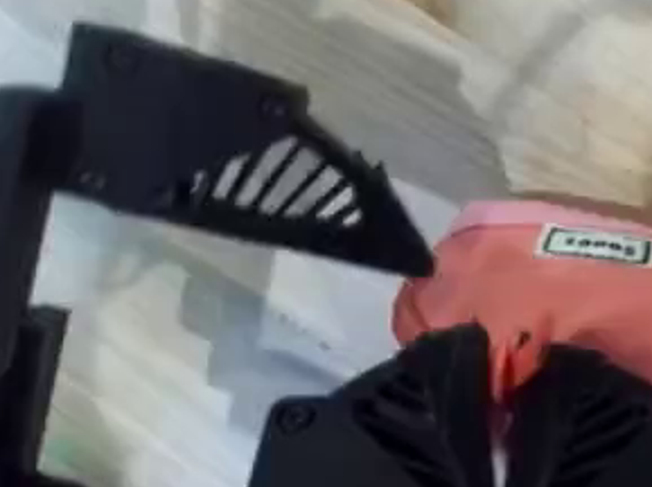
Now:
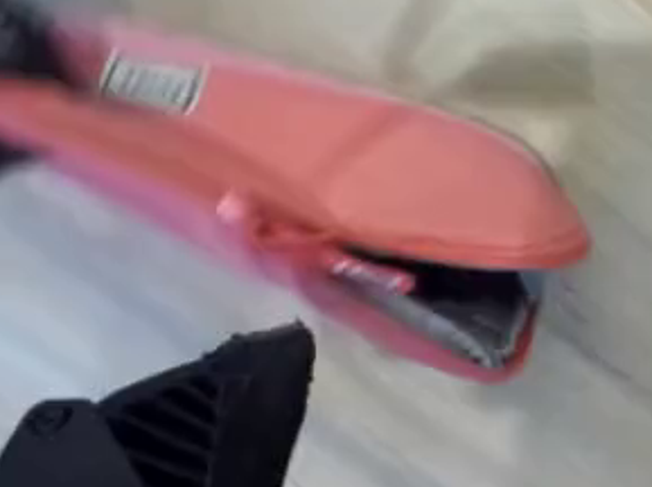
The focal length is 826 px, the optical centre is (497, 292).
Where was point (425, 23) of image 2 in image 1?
out of view
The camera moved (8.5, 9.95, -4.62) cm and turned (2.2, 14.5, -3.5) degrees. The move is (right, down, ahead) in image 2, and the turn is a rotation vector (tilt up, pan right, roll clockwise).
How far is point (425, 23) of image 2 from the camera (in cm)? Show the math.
Same point in image 1: out of view, so can't triangulate
Estimated depth ≈ 35.2 cm
